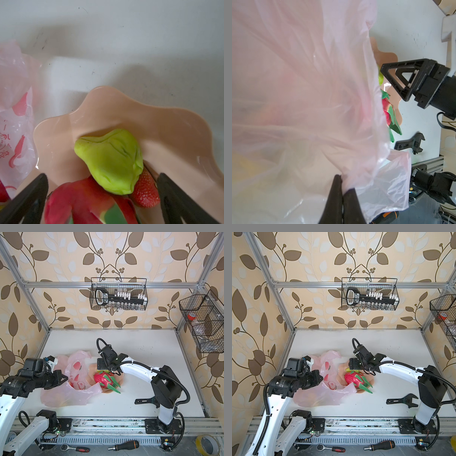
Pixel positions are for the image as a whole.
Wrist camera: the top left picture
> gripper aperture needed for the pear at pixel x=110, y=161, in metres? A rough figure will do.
0.06 m.
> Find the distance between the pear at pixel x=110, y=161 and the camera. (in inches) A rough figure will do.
5 in.
